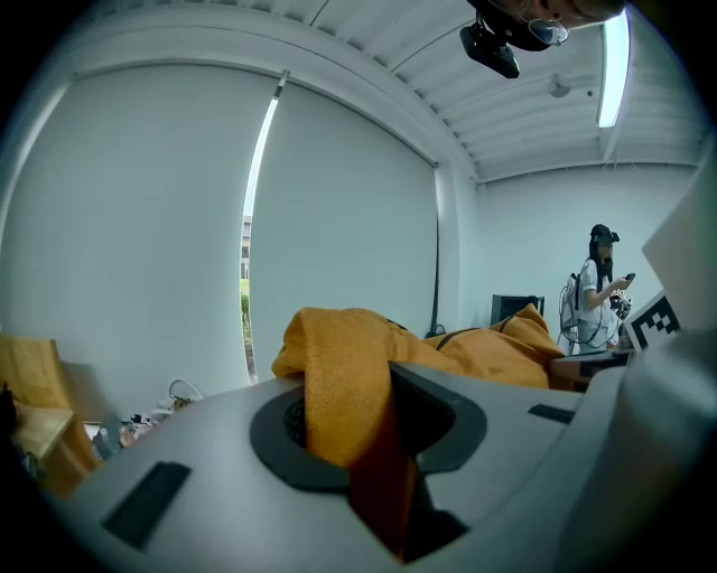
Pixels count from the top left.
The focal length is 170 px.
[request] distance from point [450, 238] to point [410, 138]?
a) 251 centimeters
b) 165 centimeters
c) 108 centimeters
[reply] c) 108 centimeters
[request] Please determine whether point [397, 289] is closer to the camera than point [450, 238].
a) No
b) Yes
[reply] b) Yes
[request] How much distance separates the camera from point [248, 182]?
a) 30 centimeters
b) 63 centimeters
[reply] b) 63 centimeters
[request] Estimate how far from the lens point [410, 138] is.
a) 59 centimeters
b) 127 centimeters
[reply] b) 127 centimeters
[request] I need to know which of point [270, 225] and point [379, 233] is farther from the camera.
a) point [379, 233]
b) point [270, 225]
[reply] a) point [379, 233]
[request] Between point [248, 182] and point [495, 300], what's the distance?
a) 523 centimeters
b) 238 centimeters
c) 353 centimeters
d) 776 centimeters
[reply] b) 238 centimeters
